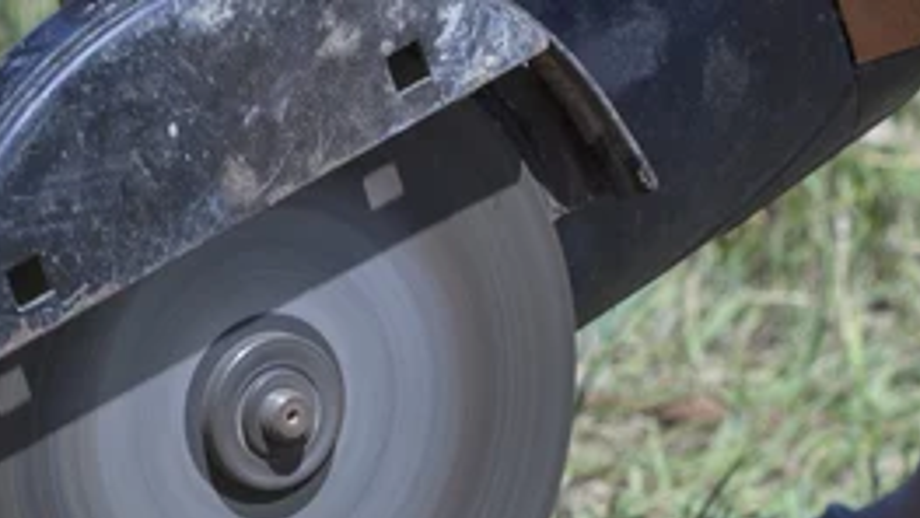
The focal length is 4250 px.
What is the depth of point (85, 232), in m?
1.27
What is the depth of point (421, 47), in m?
1.30
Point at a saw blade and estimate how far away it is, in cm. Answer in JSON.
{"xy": [281, 463], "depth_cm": 133.0}
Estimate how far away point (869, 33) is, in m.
1.36
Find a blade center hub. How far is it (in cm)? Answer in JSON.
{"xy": [267, 407], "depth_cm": 131.7}
